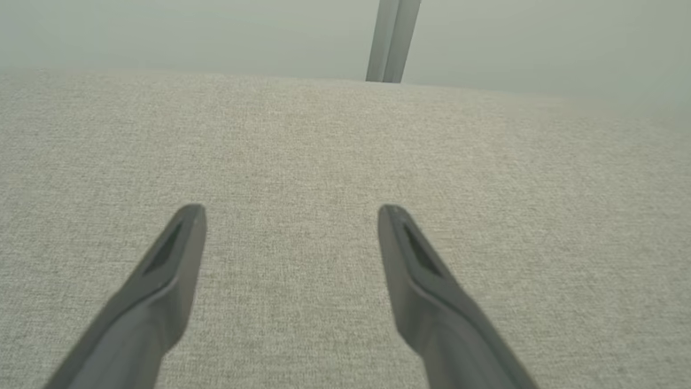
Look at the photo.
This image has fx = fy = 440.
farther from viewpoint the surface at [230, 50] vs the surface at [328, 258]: The surface at [230, 50].
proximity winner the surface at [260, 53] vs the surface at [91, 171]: The surface at [91, 171].
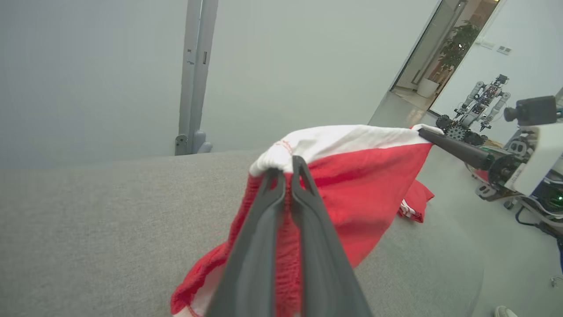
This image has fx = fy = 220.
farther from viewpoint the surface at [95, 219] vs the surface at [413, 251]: The surface at [413, 251].
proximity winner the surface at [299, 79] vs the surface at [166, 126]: The surface at [166, 126].
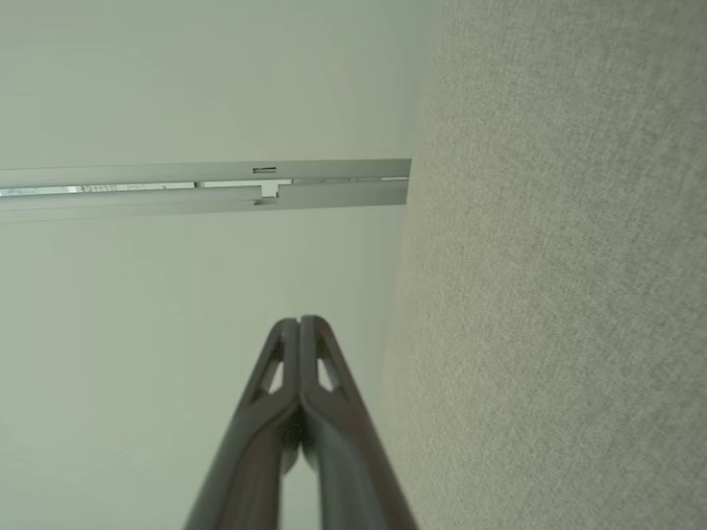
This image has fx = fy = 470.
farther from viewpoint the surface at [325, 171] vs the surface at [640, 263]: The surface at [325, 171].
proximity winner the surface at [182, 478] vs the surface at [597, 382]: The surface at [597, 382].
